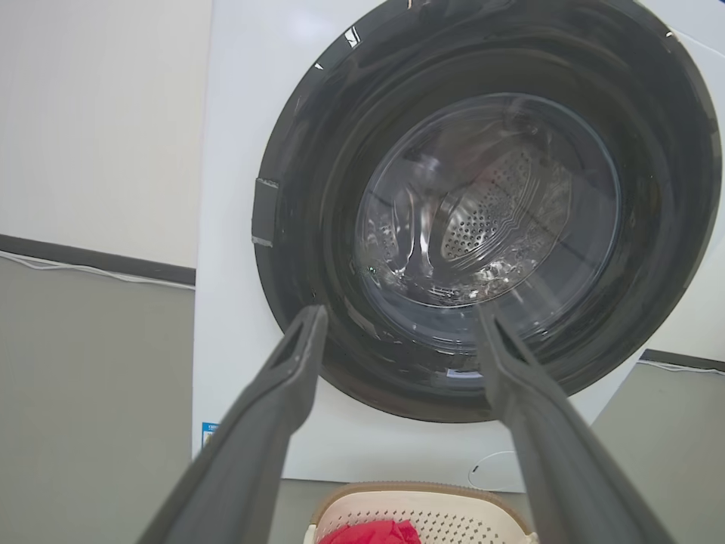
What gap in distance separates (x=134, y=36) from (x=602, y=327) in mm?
1061

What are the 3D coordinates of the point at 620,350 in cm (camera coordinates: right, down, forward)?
(32.4, 10.1, 42.7)

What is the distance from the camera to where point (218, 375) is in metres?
0.475

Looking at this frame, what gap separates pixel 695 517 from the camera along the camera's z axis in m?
0.639

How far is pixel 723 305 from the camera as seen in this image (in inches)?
36.13

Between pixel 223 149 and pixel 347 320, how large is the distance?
0.217m

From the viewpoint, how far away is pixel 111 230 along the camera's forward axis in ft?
3.460

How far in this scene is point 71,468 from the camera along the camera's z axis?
0.574 metres

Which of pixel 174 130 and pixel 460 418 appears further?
pixel 174 130

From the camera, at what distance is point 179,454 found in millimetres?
615

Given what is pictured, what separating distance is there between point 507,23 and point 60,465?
80.4cm

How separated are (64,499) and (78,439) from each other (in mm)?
100

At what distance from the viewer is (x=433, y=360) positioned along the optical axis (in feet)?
1.472

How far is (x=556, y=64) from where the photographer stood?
0.976 feet

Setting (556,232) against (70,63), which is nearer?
(556,232)

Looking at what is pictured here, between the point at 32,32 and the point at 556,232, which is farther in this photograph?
the point at 32,32

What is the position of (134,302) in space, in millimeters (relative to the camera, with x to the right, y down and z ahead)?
(-543, 73, 924)

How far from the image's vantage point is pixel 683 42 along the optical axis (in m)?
0.296

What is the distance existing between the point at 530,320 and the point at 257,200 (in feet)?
1.156

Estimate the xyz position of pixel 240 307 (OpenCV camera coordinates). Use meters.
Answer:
(-0.137, 0.040, 0.429)

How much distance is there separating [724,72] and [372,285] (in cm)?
42.7
